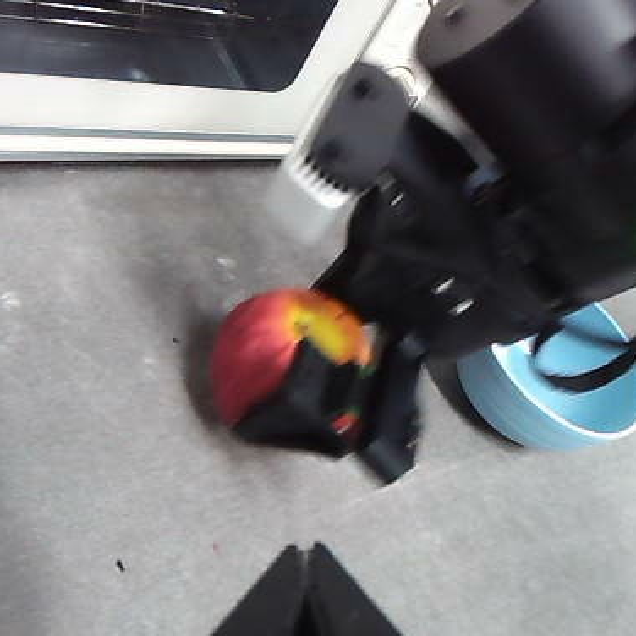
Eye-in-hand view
up or down in the picture so the gripper points at the cream Toshiba oven at x=7, y=98
up
So how far away from us is the apple at x=261, y=349 in this picture? I need it in centimeters. Round it.
31 centimetres
How big is the sideways gap from the hand to the cream Toshiba oven at x=7, y=98, and which way? I need it in centimeters. Round it.
left 14 centimetres
For this frame, decide whether the end effector is aligned with the apple at x=261, y=349 to within 2 centimetres. True or false?
false
